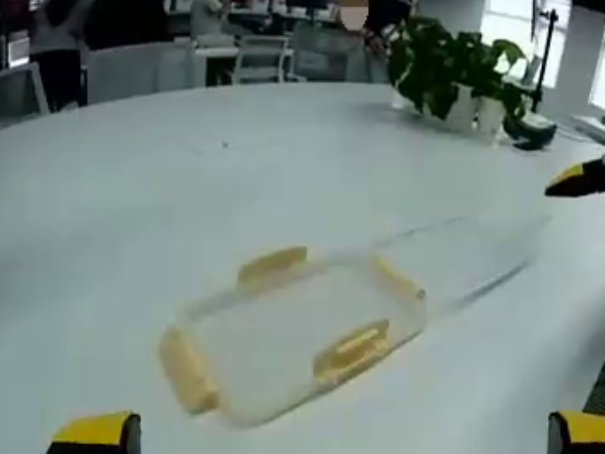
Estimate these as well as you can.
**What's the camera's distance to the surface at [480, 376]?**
Approx. 21.6 cm.

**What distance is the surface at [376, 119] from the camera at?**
Approx. 83.0 cm.

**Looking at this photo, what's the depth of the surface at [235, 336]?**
Approx. 24.4 cm.

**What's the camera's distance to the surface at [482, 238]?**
Approx. 38.1 cm.

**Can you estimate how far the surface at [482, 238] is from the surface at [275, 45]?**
Approx. 311.9 cm.

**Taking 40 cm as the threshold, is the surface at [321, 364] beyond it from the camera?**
No.

